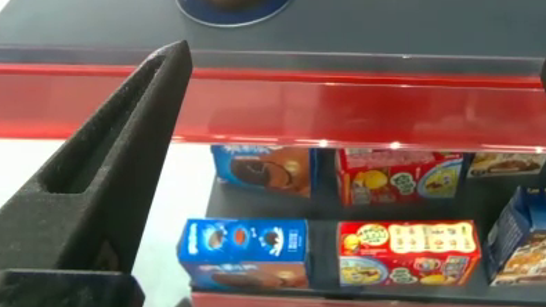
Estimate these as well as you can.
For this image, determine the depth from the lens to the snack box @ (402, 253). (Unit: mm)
464 millimetres
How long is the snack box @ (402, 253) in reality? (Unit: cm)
14.6 centimetres
